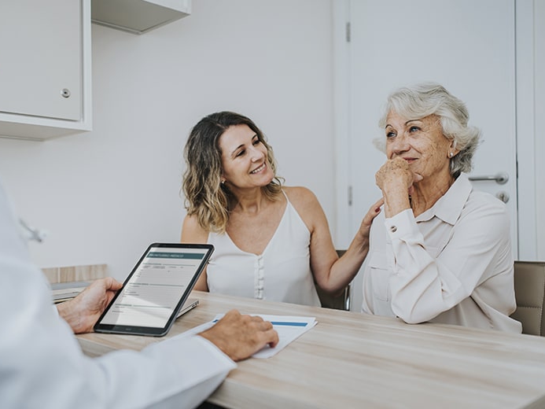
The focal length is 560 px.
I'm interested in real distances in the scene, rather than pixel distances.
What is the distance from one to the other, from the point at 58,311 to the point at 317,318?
0.59 metres

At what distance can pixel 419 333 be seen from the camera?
1.15 meters

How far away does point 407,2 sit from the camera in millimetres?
3132

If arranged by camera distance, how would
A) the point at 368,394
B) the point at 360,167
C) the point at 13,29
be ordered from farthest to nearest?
the point at 360,167
the point at 13,29
the point at 368,394

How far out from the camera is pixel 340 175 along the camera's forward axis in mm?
3404

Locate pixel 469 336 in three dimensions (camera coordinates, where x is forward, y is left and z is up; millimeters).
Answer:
(1105, -389, -261)

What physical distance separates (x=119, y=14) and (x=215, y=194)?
808 millimetres

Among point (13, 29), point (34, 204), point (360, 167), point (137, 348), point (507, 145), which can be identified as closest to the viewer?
point (137, 348)

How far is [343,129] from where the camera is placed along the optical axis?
11.2 ft

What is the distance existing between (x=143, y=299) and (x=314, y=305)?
101 centimetres

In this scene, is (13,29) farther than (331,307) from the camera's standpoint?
No

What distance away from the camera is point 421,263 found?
1375mm

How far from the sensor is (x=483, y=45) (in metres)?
2.82

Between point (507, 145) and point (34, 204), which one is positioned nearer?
point (34, 204)

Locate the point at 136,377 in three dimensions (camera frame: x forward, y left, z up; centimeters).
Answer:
(71, 17, -22)

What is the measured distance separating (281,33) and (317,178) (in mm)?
856

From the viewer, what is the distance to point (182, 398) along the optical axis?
771mm

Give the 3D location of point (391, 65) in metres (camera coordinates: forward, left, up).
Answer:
(3.20, -0.68, 0.80)

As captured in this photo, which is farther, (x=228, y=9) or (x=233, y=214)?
(x=228, y=9)

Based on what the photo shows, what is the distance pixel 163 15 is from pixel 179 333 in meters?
1.48

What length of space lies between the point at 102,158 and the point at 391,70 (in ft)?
5.69

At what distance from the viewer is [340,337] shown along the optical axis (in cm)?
110

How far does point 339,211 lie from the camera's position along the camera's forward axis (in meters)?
3.40
